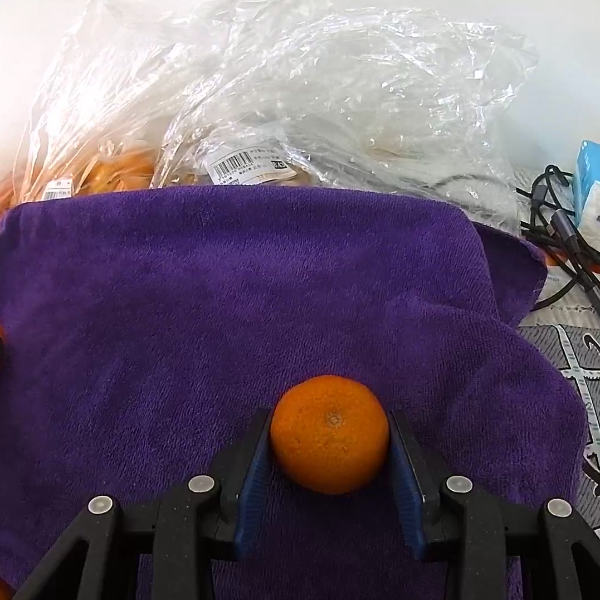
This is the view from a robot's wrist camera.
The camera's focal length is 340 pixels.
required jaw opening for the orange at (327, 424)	37 millimeters
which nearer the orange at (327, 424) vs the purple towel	the orange
